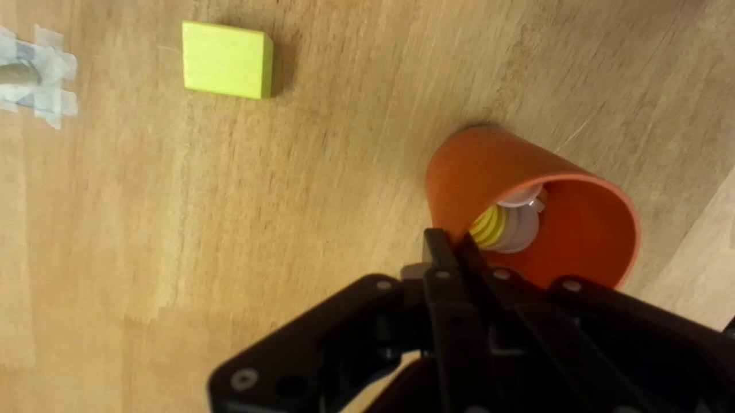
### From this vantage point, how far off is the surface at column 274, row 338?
about 98 mm

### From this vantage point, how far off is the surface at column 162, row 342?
about 285 mm

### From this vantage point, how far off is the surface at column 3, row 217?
about 242 mm

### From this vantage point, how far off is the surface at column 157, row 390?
about 303 mm

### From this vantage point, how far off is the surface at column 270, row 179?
about 237 mm

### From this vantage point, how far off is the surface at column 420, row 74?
about 215 mm

